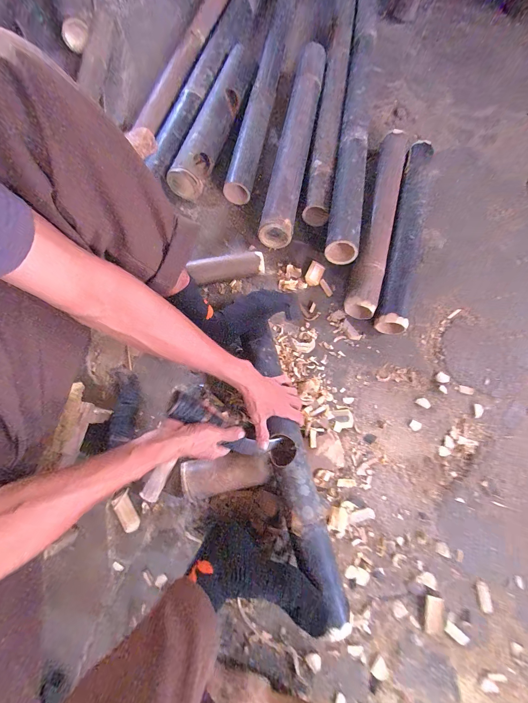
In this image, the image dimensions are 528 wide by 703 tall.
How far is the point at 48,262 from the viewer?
25.6 cm

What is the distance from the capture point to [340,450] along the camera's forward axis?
1.790ft

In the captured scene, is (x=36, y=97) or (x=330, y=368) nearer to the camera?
(x=36, y=97)

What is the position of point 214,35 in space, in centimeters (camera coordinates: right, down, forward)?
(-20.3, -129.9, 114.1)

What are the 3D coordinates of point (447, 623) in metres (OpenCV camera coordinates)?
(0.325, 0.483, 0.492)

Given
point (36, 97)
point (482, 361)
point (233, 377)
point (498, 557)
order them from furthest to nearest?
point (482, 361)
point (498, 557)
point (233, 377)
point (36, 97)

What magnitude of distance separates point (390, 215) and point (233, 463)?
0.999 m

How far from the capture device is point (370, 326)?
0.640 meters

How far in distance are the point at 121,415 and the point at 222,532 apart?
298 millimetres

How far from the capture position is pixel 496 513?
1.795 ft

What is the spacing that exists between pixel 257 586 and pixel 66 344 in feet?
1.569

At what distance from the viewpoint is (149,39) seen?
1.068 meters

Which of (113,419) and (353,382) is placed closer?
(113,419)

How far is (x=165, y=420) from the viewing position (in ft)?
1.405

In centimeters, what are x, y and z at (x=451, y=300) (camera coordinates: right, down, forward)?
(45.0, -12.3, 66.5)

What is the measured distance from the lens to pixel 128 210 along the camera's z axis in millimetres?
312

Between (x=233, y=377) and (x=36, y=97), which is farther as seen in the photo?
(x=233, y=377)

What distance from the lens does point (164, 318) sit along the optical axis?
0.346m

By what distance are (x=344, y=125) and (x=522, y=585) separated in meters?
1.139

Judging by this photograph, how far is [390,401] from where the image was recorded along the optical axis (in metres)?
0.604

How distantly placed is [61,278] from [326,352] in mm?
501

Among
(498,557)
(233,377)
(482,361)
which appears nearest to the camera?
(233,377)

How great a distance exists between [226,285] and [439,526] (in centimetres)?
66.9
